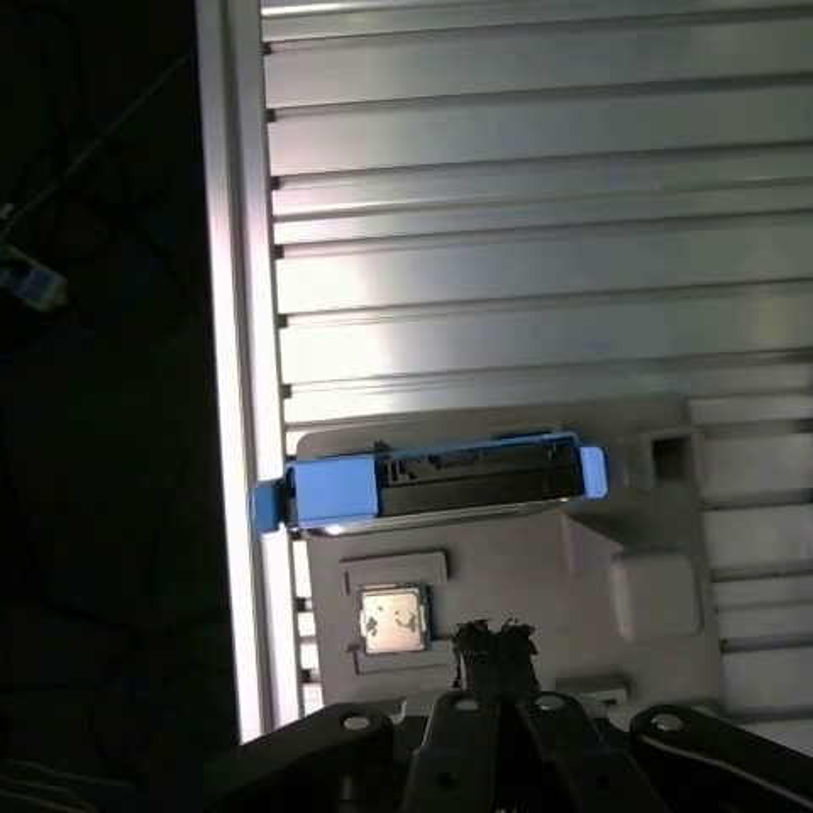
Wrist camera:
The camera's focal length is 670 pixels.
the small square chip grasp width (centimetres) ... 4
nearer to lens (the small square chip / the disk) ... disk
